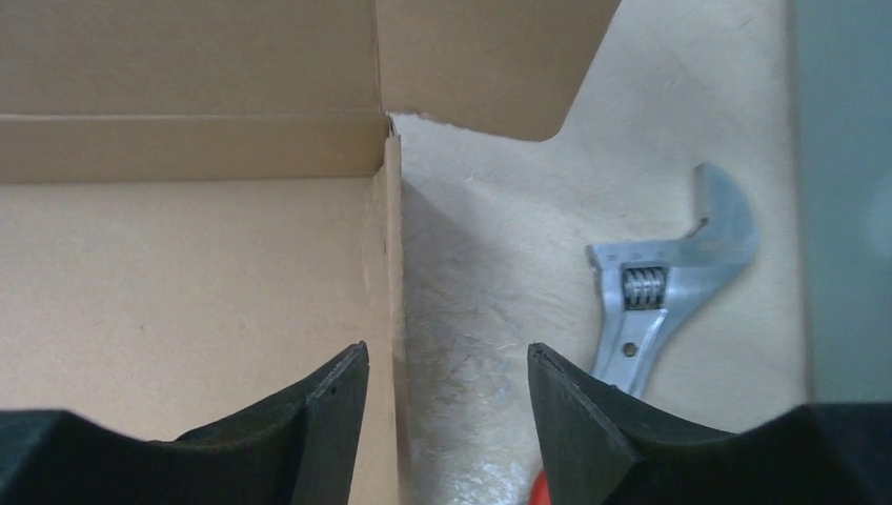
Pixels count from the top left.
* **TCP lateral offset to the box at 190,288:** left 12.1 centimetres
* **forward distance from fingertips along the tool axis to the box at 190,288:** 5.3 centimetres
